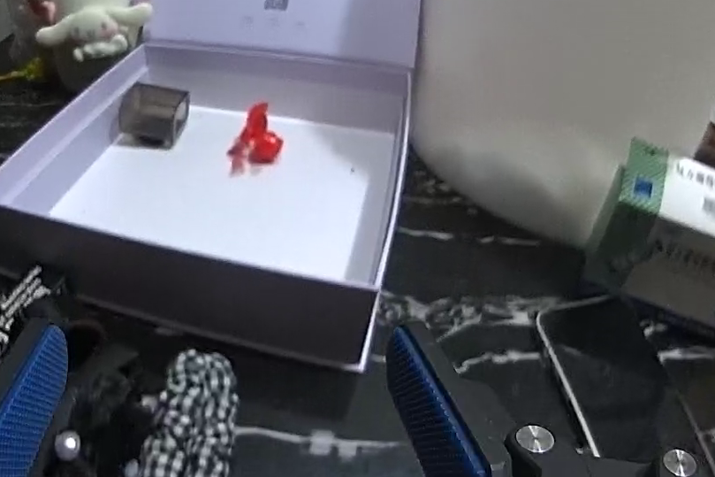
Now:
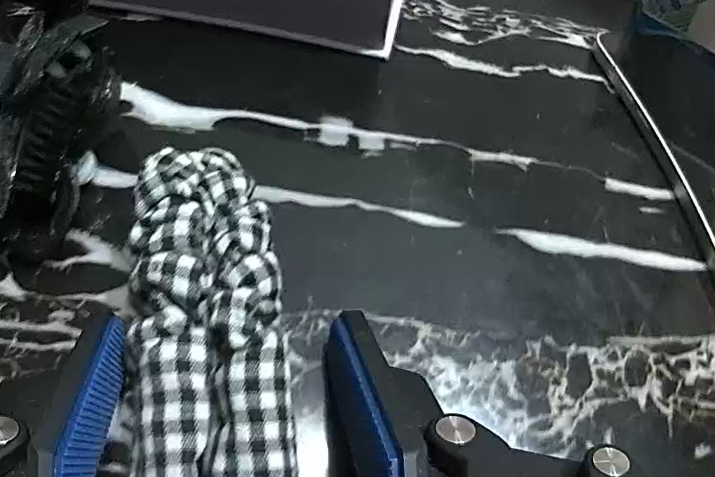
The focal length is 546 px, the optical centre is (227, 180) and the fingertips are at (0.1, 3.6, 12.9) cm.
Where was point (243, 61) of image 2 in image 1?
[252, 382]
